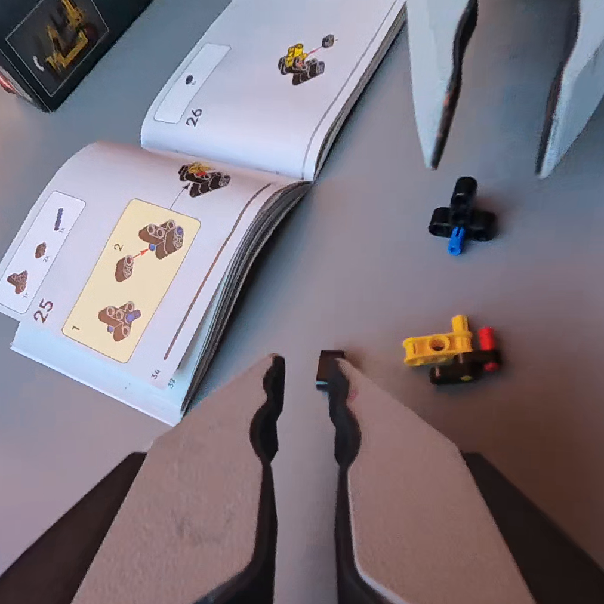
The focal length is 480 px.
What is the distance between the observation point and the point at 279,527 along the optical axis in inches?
5.90

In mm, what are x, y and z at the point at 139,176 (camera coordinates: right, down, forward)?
(-68, -49, 220)

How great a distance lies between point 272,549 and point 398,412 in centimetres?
4.2

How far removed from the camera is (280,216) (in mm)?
211

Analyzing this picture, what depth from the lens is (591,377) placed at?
0.151 metres

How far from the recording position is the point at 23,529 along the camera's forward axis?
173 millimetres

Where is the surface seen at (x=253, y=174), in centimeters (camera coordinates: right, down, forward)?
(-2.1, -5.2, 22.9)

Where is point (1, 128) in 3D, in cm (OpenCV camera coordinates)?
(-17.5, -9.5, 31.3)

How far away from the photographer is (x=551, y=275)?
0.174 metres

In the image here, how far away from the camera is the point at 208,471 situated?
0.085m

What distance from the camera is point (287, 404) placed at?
174mm

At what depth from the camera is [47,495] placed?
0.586 ft

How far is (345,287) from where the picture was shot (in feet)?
0.636
